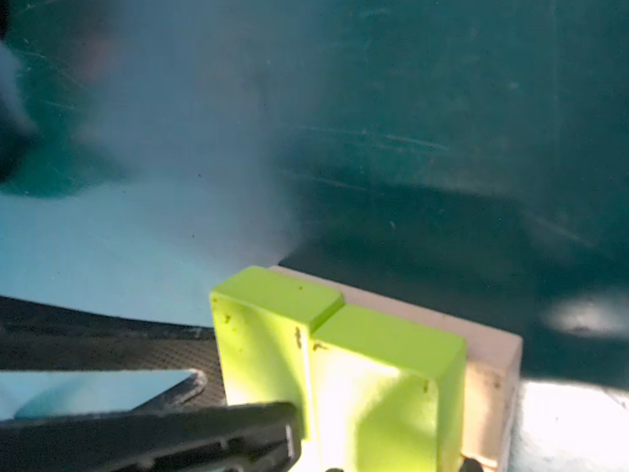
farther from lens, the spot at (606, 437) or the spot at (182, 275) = spot at (182, 275)
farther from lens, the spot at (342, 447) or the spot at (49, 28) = spot at (49, 28)
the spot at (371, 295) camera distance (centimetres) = 11.8
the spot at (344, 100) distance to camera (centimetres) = 10.6
